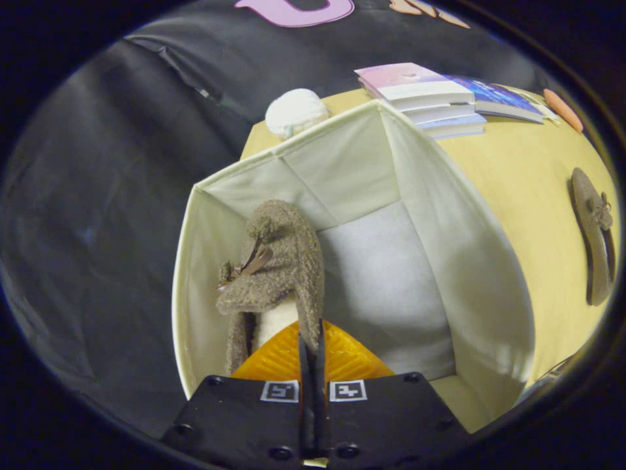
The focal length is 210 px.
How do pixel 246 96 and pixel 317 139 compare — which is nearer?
pixel 317 139

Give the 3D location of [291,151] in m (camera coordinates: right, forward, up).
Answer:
(-0.018, 0.164, 0.080)

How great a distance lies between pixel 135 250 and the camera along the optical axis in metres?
0.347

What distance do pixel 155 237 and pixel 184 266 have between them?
14.38 inches

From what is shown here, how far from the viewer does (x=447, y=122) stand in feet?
0.828

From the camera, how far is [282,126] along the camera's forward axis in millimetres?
361

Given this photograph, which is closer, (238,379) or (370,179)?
(238,379)

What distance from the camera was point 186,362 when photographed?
10.5 cm

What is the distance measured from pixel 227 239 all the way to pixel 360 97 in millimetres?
534

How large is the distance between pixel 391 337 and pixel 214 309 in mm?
184

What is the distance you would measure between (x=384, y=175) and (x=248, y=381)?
0.736 feet

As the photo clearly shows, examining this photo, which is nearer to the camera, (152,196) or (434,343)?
(434,343)

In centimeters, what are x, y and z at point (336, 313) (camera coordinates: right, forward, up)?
(2.8, 24.1, -10.8)

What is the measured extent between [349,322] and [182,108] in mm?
738

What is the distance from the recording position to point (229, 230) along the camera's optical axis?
0.208 m

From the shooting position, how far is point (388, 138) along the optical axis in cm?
15.7

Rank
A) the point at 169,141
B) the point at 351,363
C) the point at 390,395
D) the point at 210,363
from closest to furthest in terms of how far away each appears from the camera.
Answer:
the point at 390,395 → the point at 351,363 → the point at 210,363 → the point at 169,141

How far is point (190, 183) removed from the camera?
0.497 meters

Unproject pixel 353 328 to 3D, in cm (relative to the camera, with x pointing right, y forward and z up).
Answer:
(4.7, 22.3, -12.3)

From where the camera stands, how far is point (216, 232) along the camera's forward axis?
19.1 centimetres

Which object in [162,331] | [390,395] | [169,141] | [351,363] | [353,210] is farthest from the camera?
[169,141]

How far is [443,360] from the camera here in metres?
0.158

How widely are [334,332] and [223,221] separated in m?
0.160
